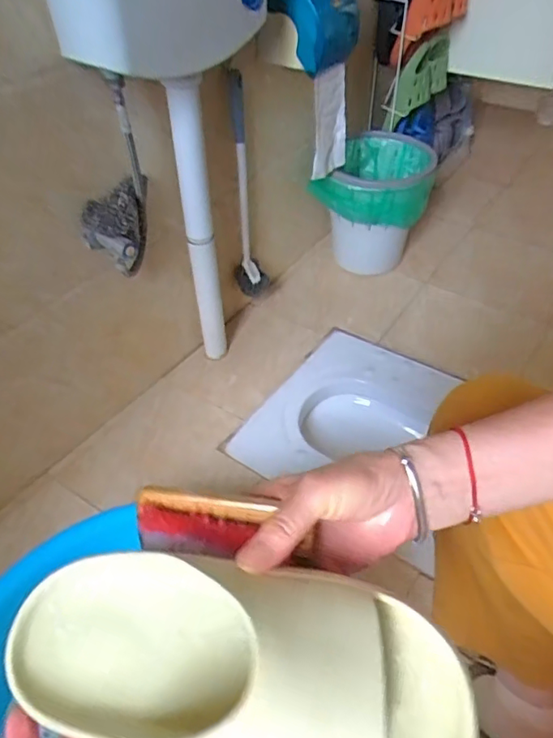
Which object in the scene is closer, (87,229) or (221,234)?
(87,229)

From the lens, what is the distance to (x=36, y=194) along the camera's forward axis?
0.744m

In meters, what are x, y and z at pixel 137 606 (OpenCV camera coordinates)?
(-0.075, 0.127, 0.295)

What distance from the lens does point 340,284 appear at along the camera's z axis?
4.292 ft

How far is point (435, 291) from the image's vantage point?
132.0 cm

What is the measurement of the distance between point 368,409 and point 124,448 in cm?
49.2

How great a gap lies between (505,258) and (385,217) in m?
0.386

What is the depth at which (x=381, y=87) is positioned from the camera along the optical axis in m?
1.322

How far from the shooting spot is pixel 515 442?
33.3 centimetres

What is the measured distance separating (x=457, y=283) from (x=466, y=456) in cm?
108.3

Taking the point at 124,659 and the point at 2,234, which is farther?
the point at 2,234

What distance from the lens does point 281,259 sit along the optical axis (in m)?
1.307

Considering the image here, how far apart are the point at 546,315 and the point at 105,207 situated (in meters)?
1.044

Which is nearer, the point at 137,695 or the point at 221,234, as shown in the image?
the point at 137,695

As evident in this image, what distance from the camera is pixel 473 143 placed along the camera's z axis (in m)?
1.740

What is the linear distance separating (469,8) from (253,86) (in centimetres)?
57.4

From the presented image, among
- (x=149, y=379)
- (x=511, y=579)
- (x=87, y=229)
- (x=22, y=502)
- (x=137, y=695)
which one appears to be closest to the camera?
(x=137, y=695)

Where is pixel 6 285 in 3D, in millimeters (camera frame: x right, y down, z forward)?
(-376, -116, 768)

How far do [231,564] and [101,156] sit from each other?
26.88 inches

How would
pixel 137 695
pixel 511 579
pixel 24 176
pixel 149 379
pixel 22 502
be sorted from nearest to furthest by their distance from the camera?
pixel 137 695, pixel 511 579, pixel 24 176, pixel 22 502, pixel 149 379

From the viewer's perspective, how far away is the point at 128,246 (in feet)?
2.682

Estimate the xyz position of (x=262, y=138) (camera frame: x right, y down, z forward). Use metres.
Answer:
(-0.031, -0.503, 1.200)

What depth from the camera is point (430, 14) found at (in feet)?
3.897
